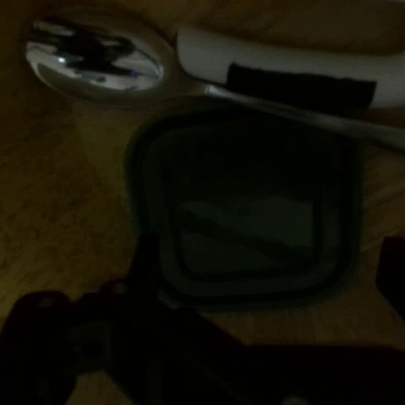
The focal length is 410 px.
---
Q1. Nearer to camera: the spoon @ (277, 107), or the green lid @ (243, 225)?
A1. spoon

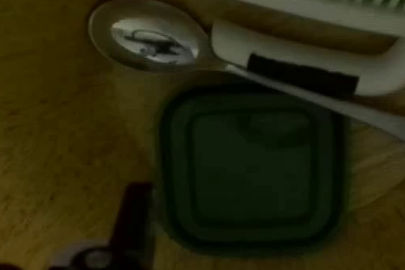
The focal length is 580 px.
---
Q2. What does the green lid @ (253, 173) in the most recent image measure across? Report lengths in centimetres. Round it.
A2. 9

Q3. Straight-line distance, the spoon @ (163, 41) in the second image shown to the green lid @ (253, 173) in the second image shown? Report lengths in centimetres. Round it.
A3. 8

